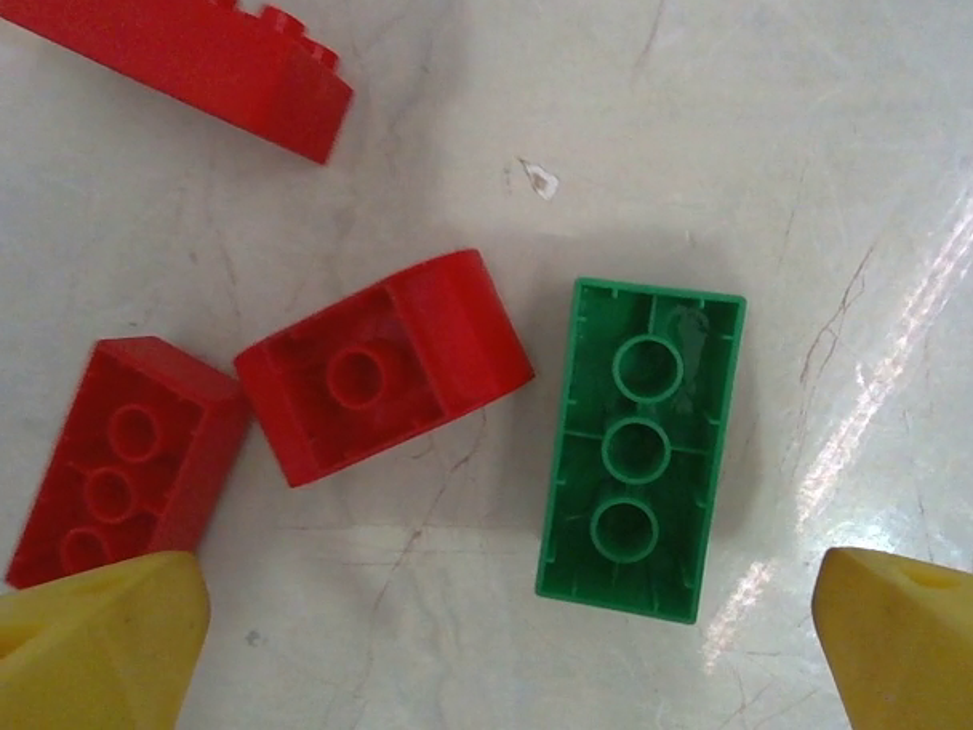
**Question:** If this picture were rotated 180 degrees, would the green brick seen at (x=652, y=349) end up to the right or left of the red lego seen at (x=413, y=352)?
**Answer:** left

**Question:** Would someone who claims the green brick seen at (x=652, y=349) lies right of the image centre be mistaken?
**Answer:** no

